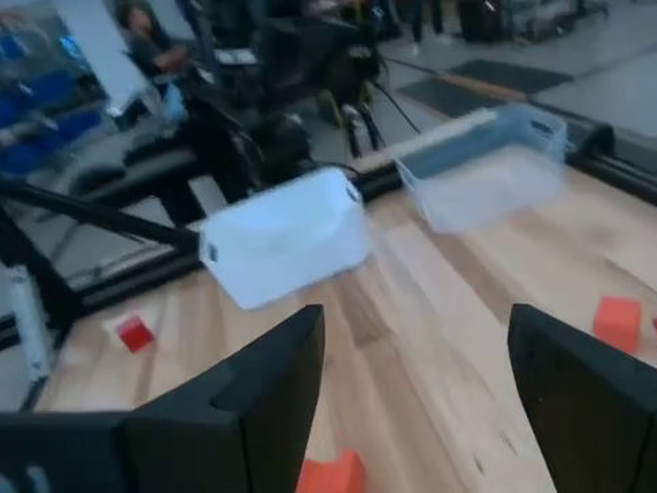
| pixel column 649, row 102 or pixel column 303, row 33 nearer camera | pixel column 303, row 33 |
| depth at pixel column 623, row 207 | 47.0 cm |
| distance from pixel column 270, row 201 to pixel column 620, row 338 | 45.0 cm |
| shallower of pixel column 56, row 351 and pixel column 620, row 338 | pixel column 620, row 338 |
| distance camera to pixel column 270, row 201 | 62.2 cm |
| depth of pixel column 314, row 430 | 37.5 cm |
